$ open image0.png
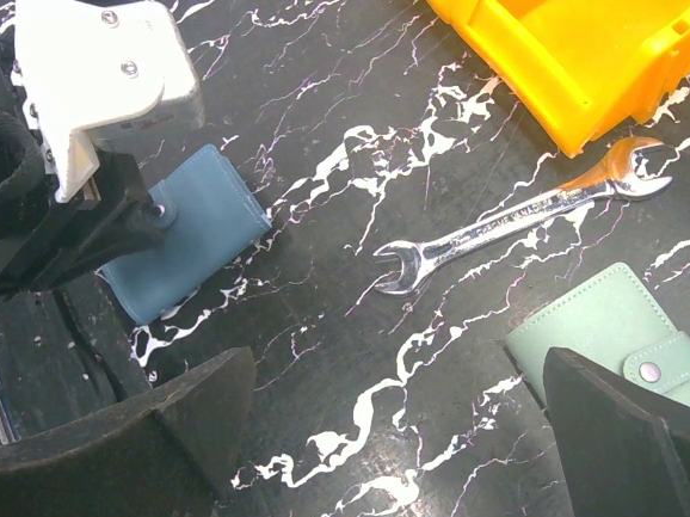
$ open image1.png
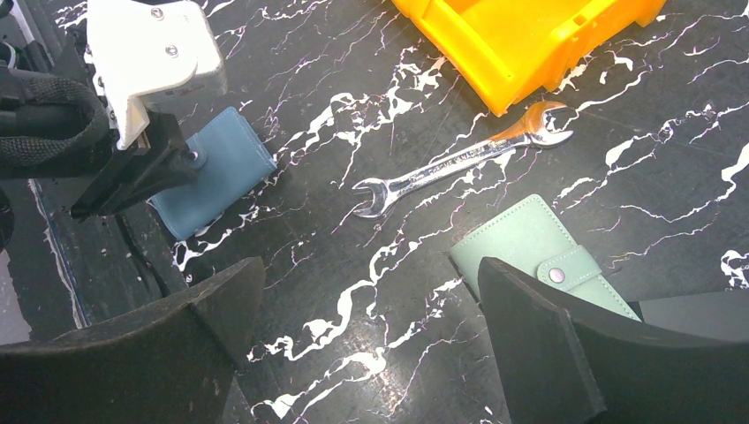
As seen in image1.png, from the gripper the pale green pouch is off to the right.
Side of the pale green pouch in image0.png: right.
